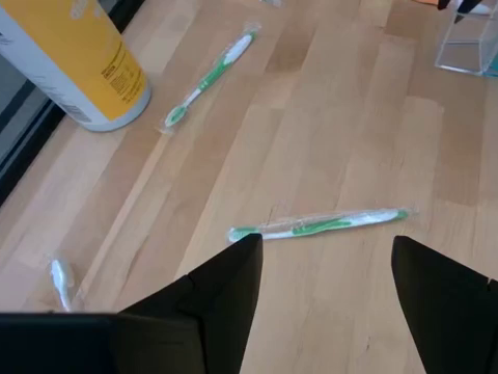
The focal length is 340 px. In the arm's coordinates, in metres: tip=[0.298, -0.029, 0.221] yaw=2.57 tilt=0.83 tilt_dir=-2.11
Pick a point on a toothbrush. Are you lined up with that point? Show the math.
Toothbrush: at (313, 224)
Spot straight below the gripper: (317, 325)
Gap right in the picture ≈ -0.001 m
Gap up in the picture ≈ 0.097 m
Picture right, in the arm's axes = (cos(yaw), sin(yaw)) = (cos(2.57), sin(2.57)) = (-0.841, 0.541)
Picture up, in the arm's axes = (-sin(yaw), cos(yaw)) = (-0.541, -0.841)
Move = gap right × picture right + gap up × picture up = -0.001 × (-0.841, 0.541) + 0.097 × (-0.541, -0.841) = (-0.052, -0.082) m
Goal = tip + move = (0.298, -0.029) + (-0.052, -0.082) = (0.246, -0.111) m
Length of the move = √((-0.052)² + (-0.082)²) = 0.097 m
Lined up (within 0.02 m)? 0.097 ≥ 0.02, so no
